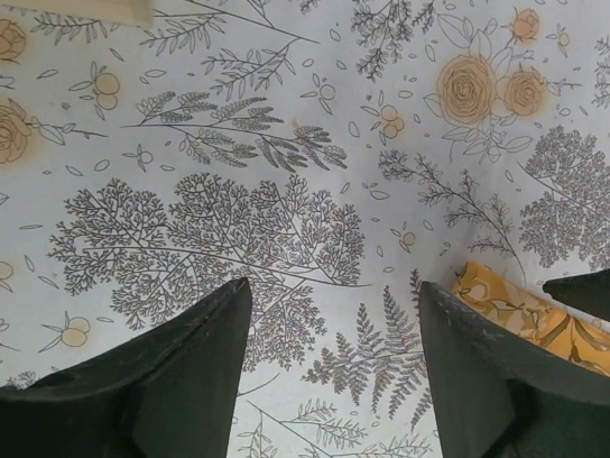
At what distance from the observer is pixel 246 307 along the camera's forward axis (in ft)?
0.489

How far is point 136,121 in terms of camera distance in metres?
0.233

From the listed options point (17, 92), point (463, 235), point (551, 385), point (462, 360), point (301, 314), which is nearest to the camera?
point (551, 385)

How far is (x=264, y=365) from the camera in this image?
265 millimetres

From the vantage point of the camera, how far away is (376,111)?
0.262m

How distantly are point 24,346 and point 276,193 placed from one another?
140 millimetres

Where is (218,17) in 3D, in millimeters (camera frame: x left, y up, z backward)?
(42, 102, -236)

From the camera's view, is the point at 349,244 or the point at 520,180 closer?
the point at 349,244

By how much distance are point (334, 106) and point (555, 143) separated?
14.9 cm

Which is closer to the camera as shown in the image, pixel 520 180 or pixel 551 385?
pixel 551 385

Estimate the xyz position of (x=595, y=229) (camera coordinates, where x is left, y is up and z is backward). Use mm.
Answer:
(-197, 0, -313)

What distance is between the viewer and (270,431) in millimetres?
271

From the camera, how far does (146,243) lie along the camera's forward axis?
0.241 m

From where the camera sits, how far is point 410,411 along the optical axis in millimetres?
293

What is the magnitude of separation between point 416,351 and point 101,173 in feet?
0.655

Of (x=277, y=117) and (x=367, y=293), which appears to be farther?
(x=367, y=293)

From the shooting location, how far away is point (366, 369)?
0.281 m

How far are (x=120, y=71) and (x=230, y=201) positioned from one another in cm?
7.8

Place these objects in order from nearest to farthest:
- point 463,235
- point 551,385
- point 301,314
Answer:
point 551,385 → point 301,314 → point 463,235

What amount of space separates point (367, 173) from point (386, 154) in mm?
15

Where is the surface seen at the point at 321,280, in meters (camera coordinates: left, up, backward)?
(-0.009, -0.028, -0.267)

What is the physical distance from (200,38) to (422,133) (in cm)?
12.8

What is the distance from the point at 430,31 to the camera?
0.264 metres
